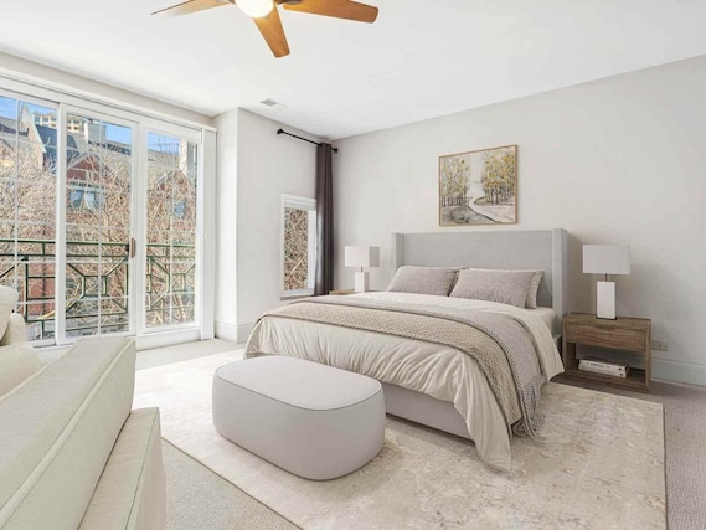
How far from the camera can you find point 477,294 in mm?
3608

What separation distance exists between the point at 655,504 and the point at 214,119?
5209mm

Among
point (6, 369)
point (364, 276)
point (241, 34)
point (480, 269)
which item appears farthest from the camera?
point (364, 276)

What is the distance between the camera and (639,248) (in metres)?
3.45

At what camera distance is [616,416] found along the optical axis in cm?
257

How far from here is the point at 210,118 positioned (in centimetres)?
488

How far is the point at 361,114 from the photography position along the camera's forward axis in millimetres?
4668

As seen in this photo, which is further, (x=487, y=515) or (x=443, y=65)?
(x=443, y=65)

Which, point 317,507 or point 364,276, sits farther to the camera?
point 364,276

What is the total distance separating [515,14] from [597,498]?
9.53 feet

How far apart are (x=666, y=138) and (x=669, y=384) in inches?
81.2

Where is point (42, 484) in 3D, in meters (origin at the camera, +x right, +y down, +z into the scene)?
(-0.35, 0.25, 0.45)

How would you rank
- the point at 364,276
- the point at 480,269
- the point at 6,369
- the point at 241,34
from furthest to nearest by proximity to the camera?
1. the point at 364,276
2. the point at 480,269
3. the point at 241,34
4. the point at 6,369

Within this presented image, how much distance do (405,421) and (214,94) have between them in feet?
12.2

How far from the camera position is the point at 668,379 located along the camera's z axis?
3.34m

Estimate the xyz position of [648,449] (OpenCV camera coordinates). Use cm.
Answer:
(159, 100, 212)

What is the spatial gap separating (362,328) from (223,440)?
102 cm

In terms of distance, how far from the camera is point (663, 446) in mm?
2157

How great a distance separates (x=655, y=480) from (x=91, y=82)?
519 cm

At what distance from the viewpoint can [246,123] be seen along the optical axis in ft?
15.3

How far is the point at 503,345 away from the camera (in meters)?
2.19

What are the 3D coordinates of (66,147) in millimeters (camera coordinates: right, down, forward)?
(-2669, -1098, 3691)

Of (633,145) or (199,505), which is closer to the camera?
(199,505)
